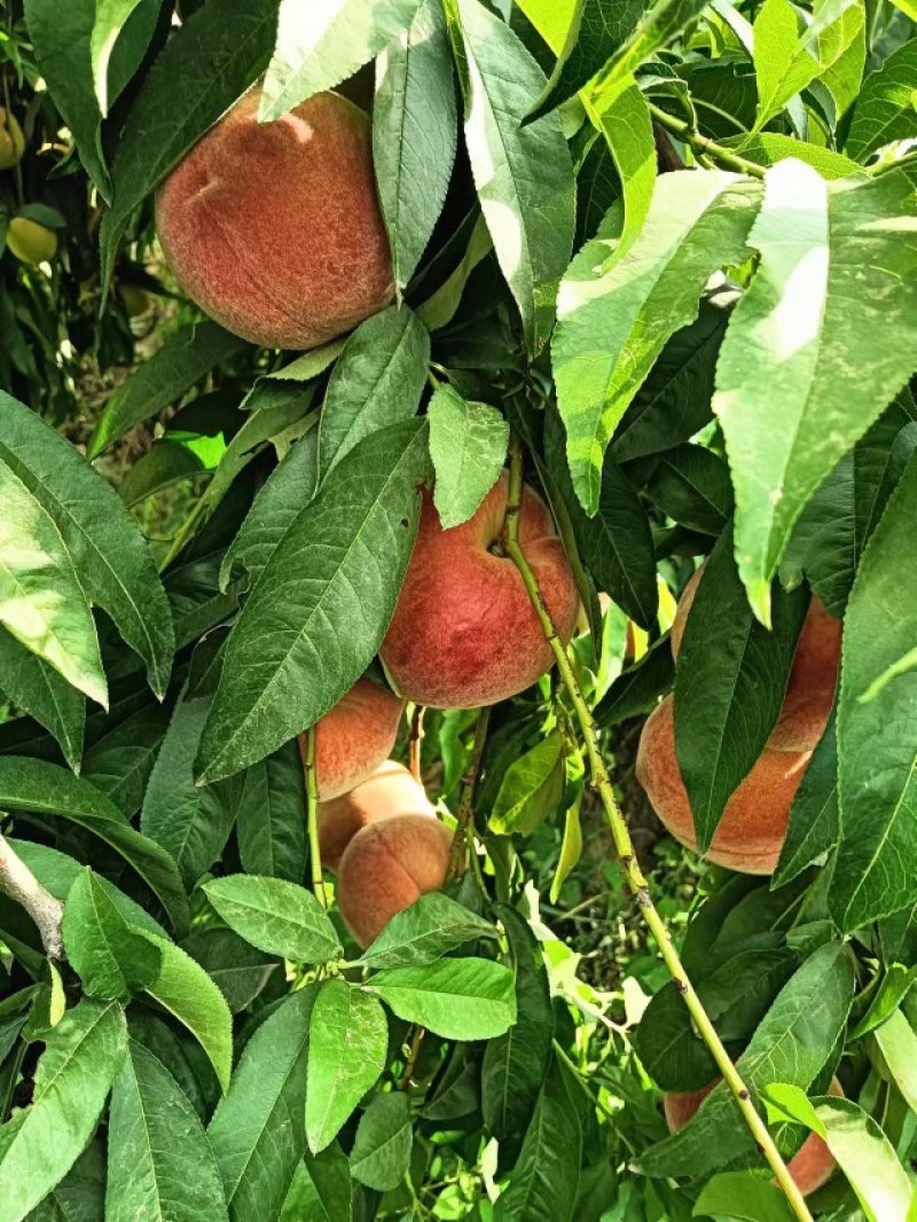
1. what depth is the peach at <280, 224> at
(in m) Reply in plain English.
The depth is 0.571 meters.
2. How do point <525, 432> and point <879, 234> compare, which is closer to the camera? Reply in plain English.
Pretty sure it's point <879, 234>.
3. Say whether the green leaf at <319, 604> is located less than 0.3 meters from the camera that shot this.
no
